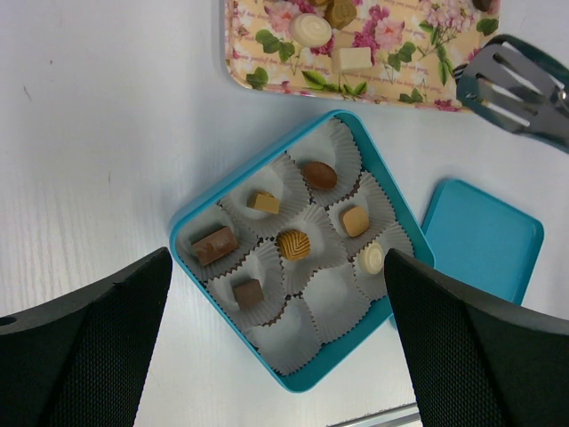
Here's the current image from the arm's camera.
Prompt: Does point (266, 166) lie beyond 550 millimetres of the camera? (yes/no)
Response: No

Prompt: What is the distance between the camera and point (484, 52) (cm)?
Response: 22 centimetres

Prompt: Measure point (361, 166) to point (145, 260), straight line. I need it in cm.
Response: 23 centimetres

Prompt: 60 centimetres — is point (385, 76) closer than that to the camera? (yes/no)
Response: Yes

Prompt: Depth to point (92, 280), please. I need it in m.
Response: 0.28 metres

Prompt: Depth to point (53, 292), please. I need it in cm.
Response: 27 centimetres

